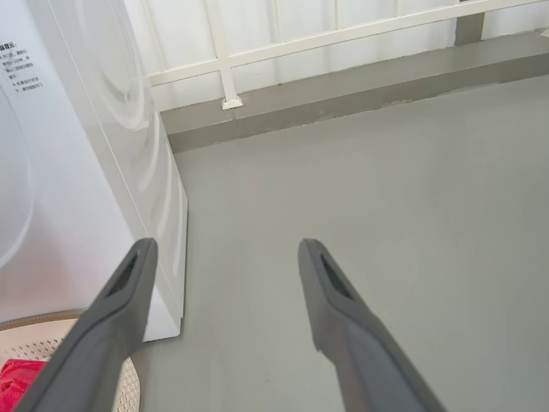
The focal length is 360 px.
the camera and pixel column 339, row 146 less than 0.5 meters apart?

no

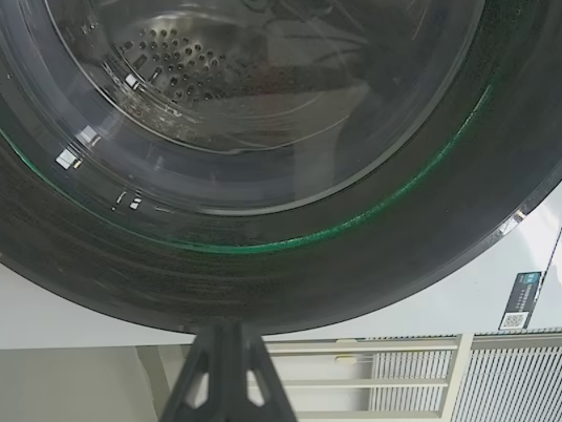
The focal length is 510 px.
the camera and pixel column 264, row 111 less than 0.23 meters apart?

no

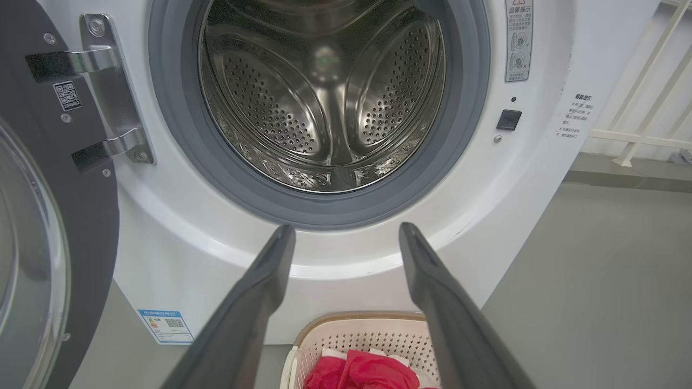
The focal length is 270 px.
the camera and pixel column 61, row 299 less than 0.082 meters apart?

no

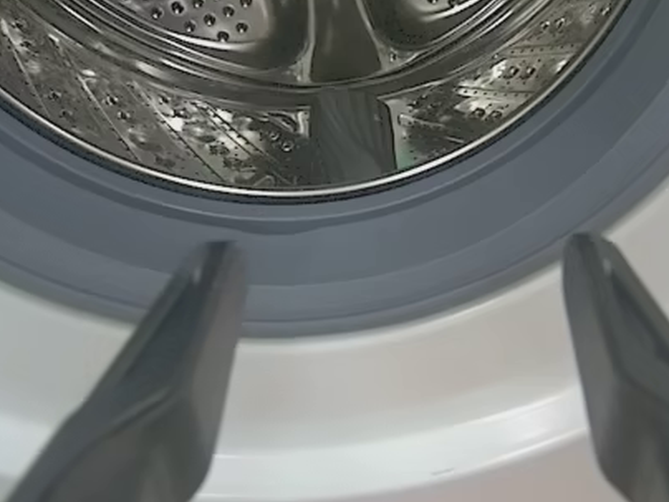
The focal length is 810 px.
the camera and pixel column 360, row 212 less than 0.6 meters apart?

yes

